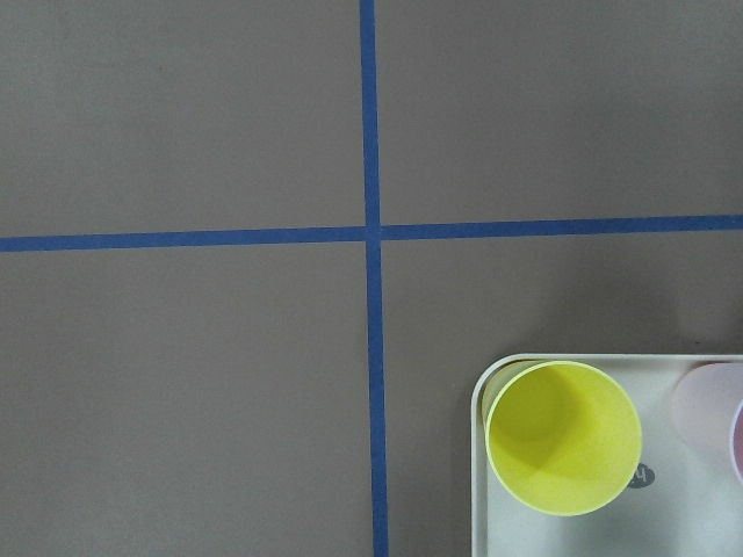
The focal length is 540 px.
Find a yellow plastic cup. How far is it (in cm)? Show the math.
Location: (565, 436)
Edges: (487, 438), (641, 438)
Apparent span = 641 − 487 = 154 px
Actual span ≈ 9.3 cm
Depth = focal length × actual span / apparent span = 540 × 9.3 / 154 = 32.6 cm
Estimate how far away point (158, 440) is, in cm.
36.6
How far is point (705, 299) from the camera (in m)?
0.347
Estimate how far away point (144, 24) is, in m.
0.373
